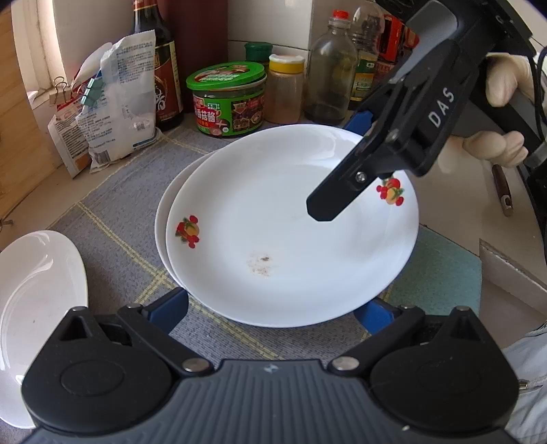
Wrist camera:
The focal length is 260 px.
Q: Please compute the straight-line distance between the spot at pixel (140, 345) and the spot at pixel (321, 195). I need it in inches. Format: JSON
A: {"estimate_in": 4}
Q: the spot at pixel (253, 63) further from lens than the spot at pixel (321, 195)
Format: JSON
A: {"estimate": true}
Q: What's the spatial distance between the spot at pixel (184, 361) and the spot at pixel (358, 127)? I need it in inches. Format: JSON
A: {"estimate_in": 8}
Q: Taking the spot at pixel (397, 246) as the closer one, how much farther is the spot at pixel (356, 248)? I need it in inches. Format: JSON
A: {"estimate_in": 1}
